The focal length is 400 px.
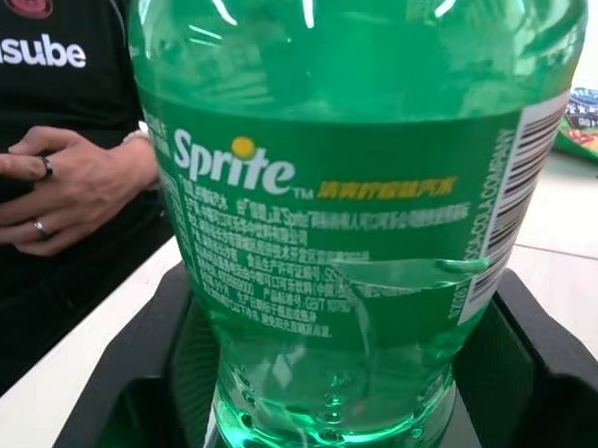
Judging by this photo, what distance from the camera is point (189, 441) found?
0.217ft

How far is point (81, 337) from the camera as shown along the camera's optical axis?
0.244m

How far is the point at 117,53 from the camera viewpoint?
496 millimetres

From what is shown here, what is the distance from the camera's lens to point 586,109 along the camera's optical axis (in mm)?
436

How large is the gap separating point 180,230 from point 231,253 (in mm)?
11

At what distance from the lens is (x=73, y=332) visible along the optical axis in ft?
0.816

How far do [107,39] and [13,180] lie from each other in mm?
259

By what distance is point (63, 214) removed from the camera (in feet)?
1.160

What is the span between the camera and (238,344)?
0.215ft

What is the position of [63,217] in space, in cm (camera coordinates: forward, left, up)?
(35.4, 21.5, 0.6)

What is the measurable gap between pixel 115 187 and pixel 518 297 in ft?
1.323

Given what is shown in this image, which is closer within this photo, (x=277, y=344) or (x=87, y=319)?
(x=277, y=344)

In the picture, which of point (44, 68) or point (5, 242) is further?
point (44, 68)

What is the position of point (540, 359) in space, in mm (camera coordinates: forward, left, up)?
(61, -37, -21)

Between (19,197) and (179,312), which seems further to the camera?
(19,197)

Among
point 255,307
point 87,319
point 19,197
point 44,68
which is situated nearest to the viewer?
point 255,307

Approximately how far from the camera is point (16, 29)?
0.400m

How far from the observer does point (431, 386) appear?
0.071 meters

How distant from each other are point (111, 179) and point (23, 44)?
0.590 ft

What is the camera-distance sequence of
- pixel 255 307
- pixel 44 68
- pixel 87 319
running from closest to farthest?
pixel 255 307
pixel 87 319
pixel 44 68

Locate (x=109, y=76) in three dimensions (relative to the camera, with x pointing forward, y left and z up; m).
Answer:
(0.494, 0.242, 0.189)

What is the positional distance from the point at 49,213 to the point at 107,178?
0.065 m
